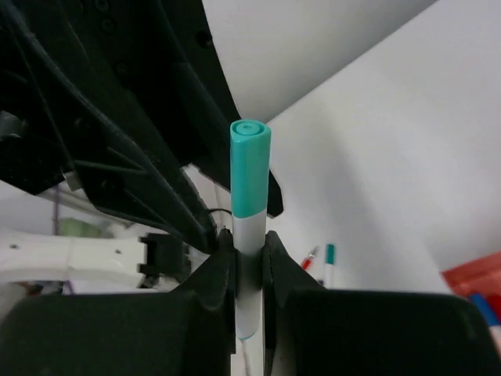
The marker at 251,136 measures 1.1 centimetres across.
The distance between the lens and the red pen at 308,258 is 48.0 centimetres.
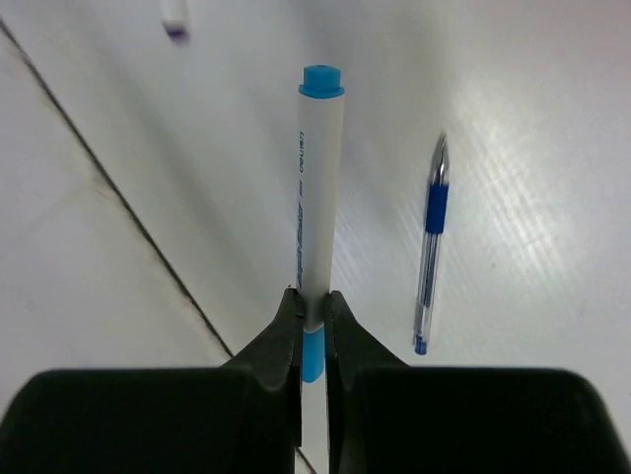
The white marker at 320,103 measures 1.2 centimetres across.
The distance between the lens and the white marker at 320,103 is 10.2 centimetres.
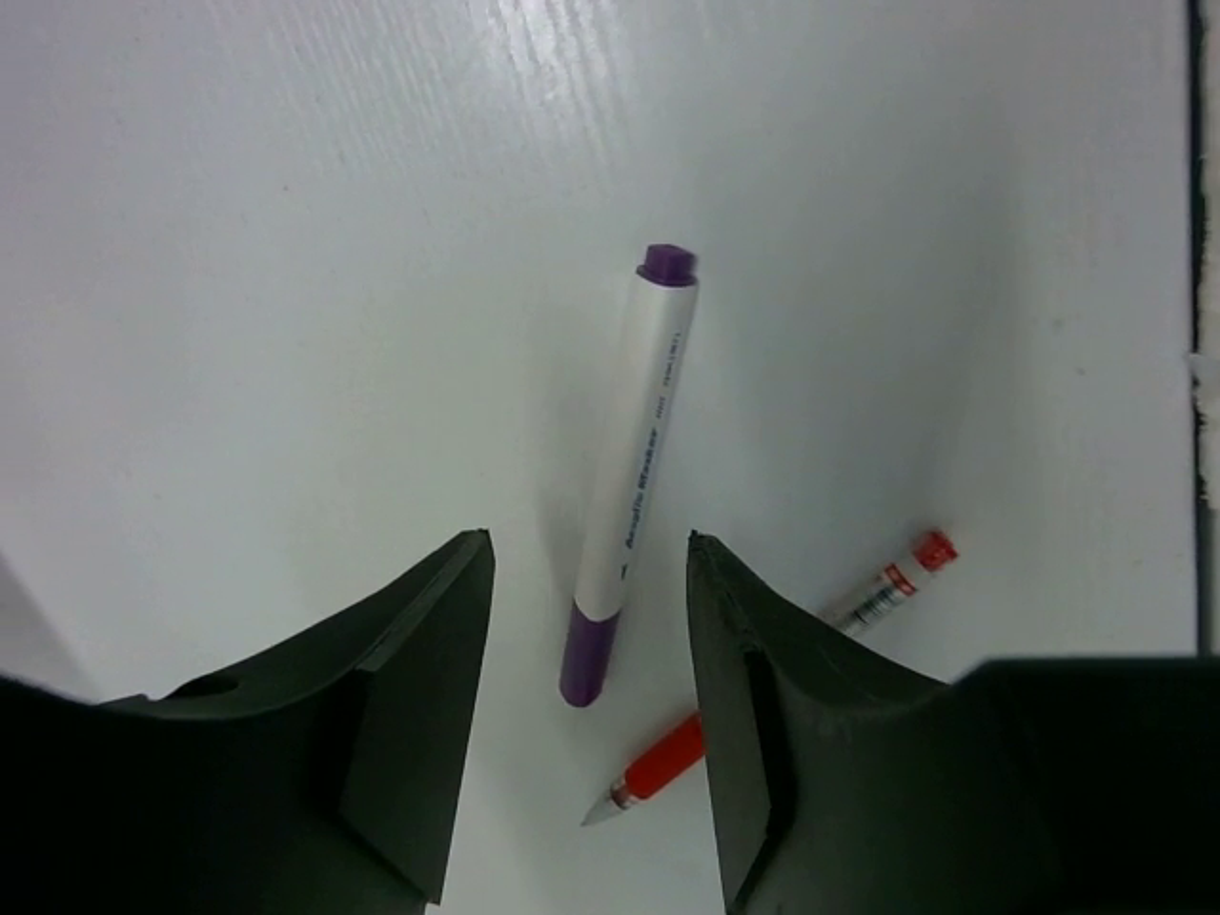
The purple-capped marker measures 1.4 centimetres across.
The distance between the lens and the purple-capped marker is 16.6 centimetres.
